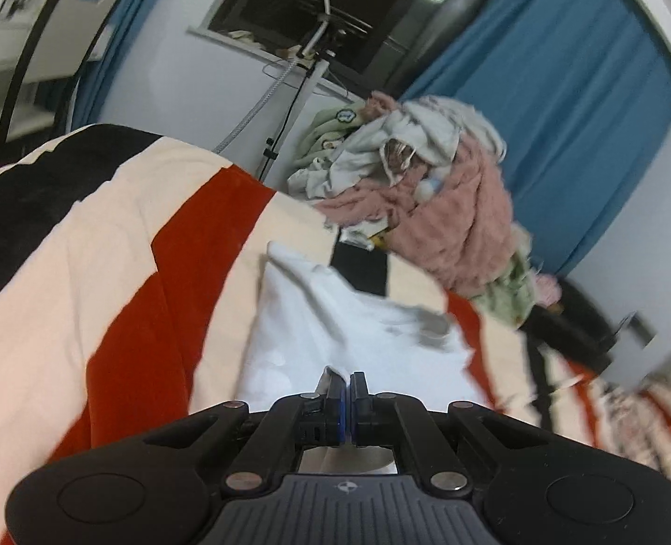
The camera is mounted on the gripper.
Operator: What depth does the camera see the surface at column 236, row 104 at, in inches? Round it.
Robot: 54 in
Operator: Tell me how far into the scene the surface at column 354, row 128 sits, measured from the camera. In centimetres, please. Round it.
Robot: 119 cm
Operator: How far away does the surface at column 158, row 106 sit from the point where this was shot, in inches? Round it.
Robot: 53 in
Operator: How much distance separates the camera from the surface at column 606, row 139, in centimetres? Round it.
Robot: 140 cm
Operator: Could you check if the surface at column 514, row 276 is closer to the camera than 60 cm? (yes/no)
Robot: No
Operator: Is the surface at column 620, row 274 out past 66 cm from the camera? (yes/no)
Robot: Yes
